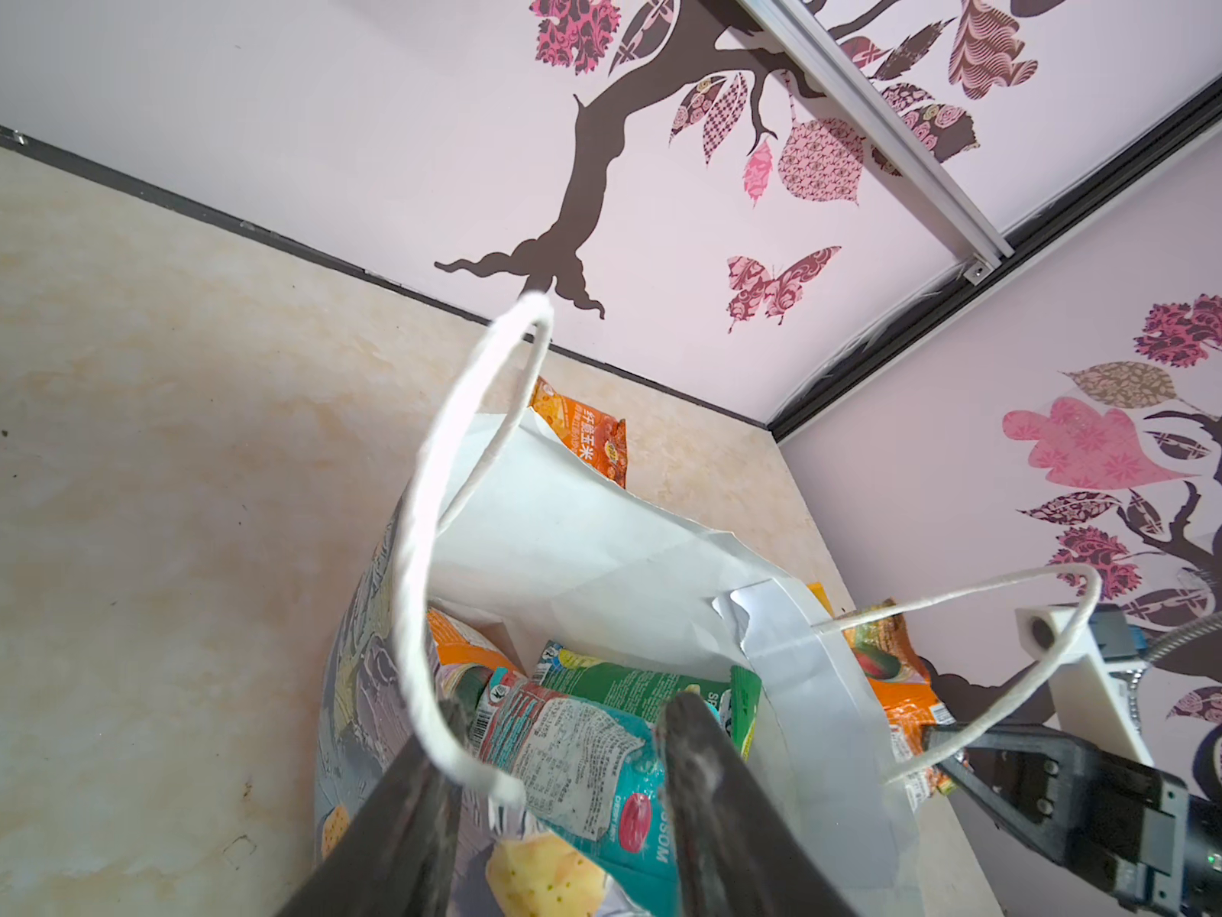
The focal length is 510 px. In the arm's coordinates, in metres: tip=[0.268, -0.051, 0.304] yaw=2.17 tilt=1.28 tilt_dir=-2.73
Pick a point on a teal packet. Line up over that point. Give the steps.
Teal packet: at (581, 753)
Where the gripper would land: (272, 890)
Offset right in the picture ~ 0.088 m
Offset up in the picture ~ 0.035 m
Picture right, in the arm's axes = (cos(yaw), sin(yaw)) = (cos(2.17), sin(2.17)) = (-0.564, 0.826)
Picture up, in the arm's axes = (-sin(yaw), cos(yaw)) = (-0.826, -0.564)
Move = offset right * picture right + offset up * picture up = 0.088 * (-0.564, 0.826) + 0.035 * (-0.826, -0.564) = (-0.079, 0.053) m
New position = tip + move = (0.268, -0.051) + (-0.079, 0.053) = (0.189, 0.002) m
Distance to move = sqrt((-0.079)**2 + 0.053**2) = 0.095 m
Lined up to begin with (within 0.02 m)? 0.095 >= 0.02, so no
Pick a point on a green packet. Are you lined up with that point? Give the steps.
Green packet: at (627, 689)
Where the gripper would land: (272, 890)
Offset right in the picture ~ 0.136 m
Offset up in the picture ~ 0.075 m
Picture right, in the arm's axes = (cos(yaw), sin(yaw)) = (cos(2.17), sin(2.17)) = (-0.564, 0.826)
Picture up, in the arm's axes = (-sin(yaw), cos(yaw)) = (-0.826, -0.564)
Move = offset right * picture right + offset up * picture up = 0.136 * (-0.564, 0.826) + 0.075 * (-0.826, -0.564) = (-0.139, 0.070) m
New position = tip + move = (0.268, -0.051) + (-0.139, 0.070) = (0.129, 0.019) m
Distance to move = sqrt((-0.139)**2 + 0.070**2) = 0.156 m
Lined up (within 0.02 m)? 0.156 >= 0.02, so no
